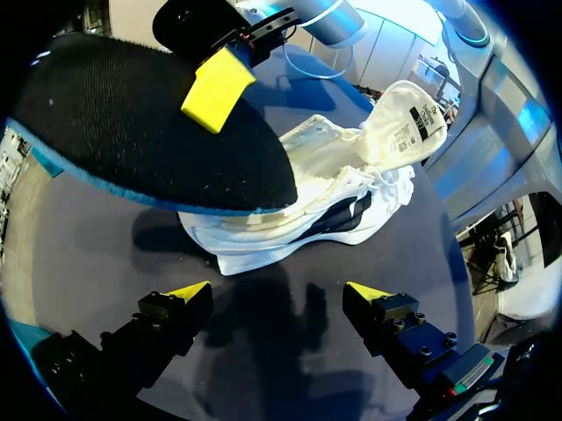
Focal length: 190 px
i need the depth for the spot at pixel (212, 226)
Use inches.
around 4 inches
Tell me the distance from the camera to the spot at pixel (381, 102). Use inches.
around 5 inches
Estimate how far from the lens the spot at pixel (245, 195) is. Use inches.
around 3 inches
